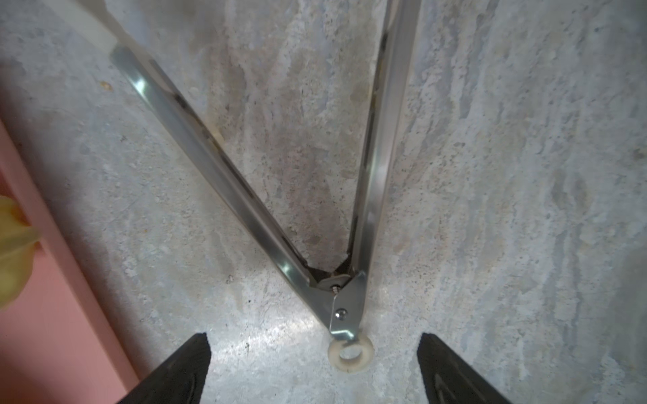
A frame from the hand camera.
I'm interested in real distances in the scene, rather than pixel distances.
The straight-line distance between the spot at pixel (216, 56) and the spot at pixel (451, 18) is 113 mm.
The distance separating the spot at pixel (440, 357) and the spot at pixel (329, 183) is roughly 82 mm.
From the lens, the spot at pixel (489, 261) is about 125 mm away.
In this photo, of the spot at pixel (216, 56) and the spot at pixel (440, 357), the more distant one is the spot at pixel (216, 56).
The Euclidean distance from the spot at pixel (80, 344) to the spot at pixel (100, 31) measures 147 mm.
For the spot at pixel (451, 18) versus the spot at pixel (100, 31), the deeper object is the spot at pixel (451, 18).
